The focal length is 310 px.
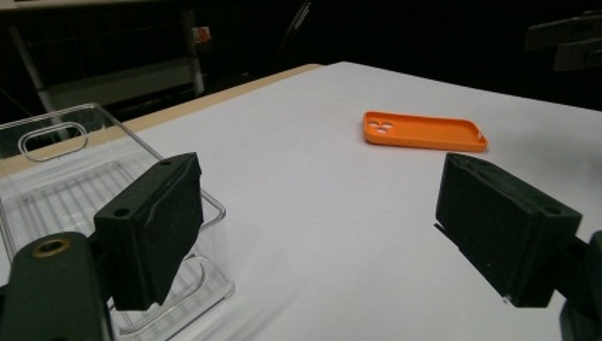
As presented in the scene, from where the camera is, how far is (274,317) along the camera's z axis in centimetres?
20.5

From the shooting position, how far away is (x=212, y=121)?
46.0 cm

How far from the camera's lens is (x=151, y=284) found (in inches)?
2.76

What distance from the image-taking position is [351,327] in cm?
19.9

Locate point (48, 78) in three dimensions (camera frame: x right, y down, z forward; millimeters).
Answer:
(-1131, -412, 1372)

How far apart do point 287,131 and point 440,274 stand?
0.271m

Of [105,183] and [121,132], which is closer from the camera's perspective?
[121,132]

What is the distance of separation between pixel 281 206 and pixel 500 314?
0.189 metres

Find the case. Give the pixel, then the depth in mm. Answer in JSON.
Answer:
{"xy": [425, 131], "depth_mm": 425}

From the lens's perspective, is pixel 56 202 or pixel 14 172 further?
pixel 14 172

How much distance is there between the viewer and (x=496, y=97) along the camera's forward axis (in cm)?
54.1

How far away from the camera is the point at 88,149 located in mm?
362

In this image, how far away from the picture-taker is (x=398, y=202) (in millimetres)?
303

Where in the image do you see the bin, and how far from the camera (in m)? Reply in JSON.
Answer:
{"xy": [70, 171], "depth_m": 0.347}

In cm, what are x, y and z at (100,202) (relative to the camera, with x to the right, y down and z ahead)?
(-19.8, 3.1, 30.2)

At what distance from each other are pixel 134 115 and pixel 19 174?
1.806 m

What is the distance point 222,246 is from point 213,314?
53mm

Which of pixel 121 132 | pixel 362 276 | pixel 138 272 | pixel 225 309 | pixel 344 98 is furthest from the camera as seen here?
pixel 344 98

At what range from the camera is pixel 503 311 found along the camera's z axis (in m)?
0.207
